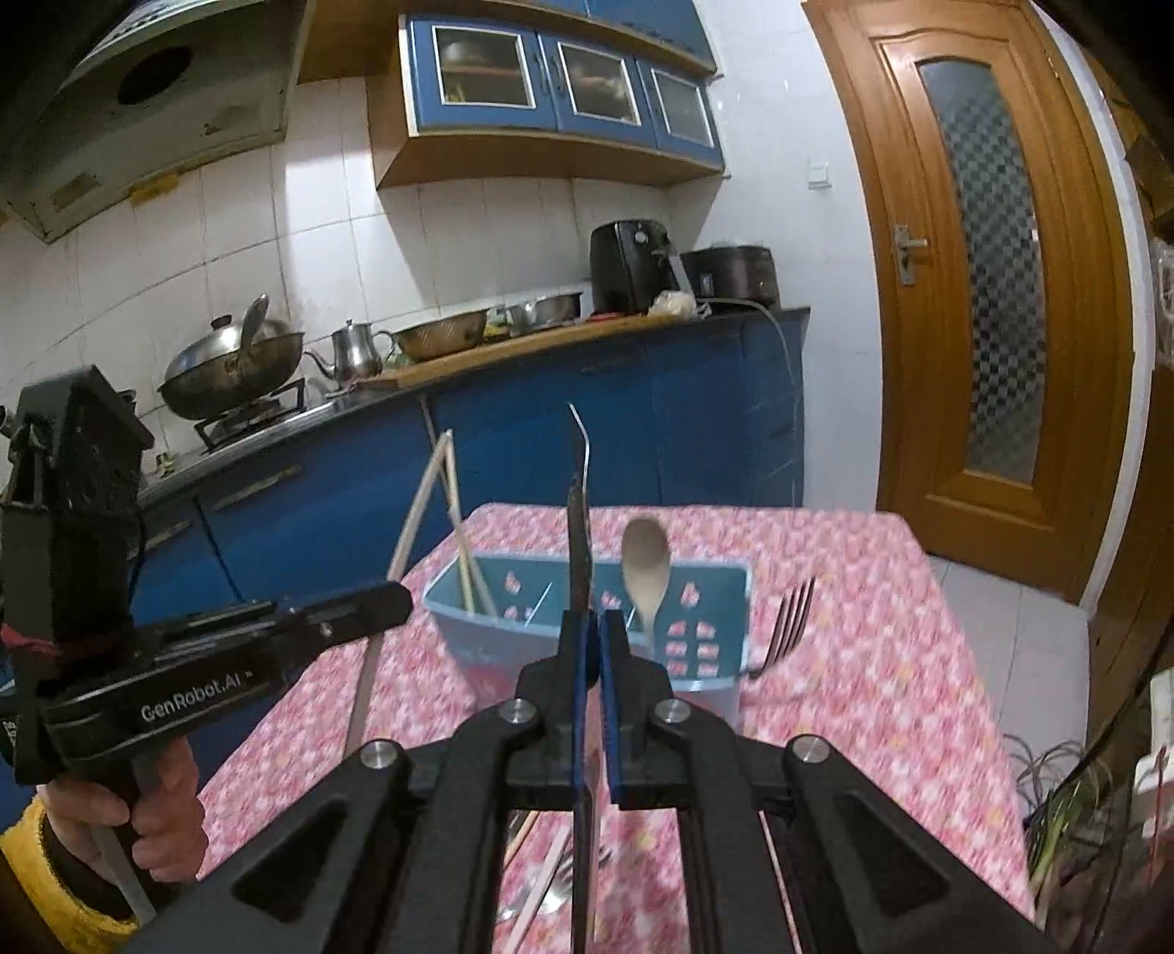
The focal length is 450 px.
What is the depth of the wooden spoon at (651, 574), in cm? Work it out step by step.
Actual size ≈ 2.7 cm
Opposite edges: (622, 574), (670, 574)
Size in pixels = 670 − 622 = 48 px
Depth = focal length × actual size ÷ size in pixels = 450 × 2.7 ÷ 48 = 25.3 cm
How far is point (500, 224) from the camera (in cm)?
111.0
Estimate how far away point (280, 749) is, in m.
0.272
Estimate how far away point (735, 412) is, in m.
1.154
